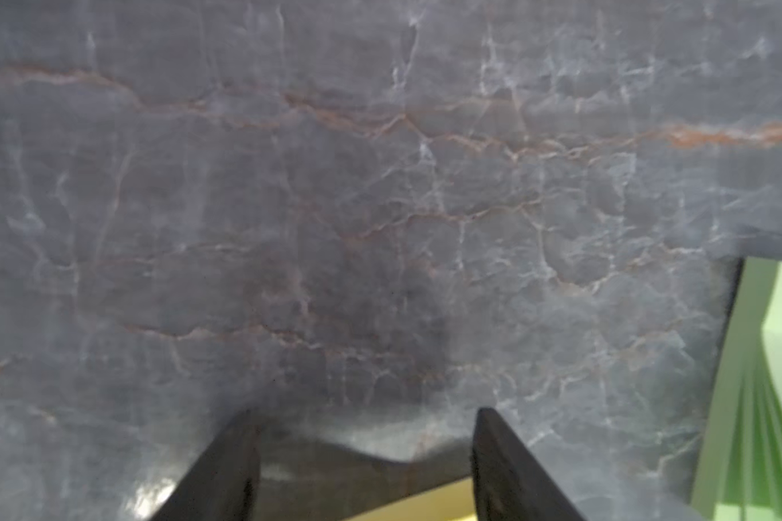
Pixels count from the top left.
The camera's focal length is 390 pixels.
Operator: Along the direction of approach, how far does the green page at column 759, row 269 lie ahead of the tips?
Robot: I'd say 0.032 meters.
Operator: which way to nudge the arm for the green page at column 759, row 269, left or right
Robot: Going by the photo, right.
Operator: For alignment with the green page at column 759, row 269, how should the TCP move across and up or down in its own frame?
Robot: It's 0.118 meters to the right and 0.023 meters up.
